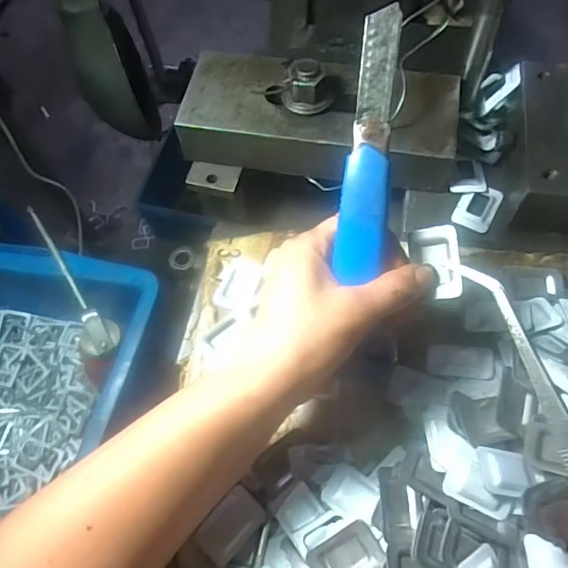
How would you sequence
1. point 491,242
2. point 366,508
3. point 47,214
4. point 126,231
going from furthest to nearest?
point 126,231, point 47,214, point 491,242, point 366,508

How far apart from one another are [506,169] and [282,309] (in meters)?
0.226

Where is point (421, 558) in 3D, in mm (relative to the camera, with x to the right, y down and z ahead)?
(73, 145, 256)

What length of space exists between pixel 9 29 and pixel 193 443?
6.954ft

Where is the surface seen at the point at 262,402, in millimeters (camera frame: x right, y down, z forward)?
(-11, 57, 233)

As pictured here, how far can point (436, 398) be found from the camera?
304 millimetres

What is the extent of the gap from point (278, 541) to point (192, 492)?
8.0 centimetres

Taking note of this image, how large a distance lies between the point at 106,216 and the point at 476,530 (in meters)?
1.339

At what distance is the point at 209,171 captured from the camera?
38.1 cm

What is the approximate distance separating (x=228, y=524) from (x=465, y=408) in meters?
0.158

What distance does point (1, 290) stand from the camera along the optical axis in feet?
2.049

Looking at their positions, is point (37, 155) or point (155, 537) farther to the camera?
point (37, 155)

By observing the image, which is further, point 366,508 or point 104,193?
point 104,193

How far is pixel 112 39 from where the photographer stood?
1.542 ft

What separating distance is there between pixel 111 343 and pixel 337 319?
0.310m

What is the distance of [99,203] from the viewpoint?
4.745ft

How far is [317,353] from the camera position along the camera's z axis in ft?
0.771

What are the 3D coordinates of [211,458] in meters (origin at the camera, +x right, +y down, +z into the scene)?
(-0.035, 0.085, 0.236)

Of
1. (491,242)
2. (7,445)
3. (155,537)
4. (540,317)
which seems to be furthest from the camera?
(7,445)

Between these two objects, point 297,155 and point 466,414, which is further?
point 297,155

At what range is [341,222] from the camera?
259 millimetres

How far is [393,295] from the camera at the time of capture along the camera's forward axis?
24.7 centimetres

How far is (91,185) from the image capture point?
148.7cm
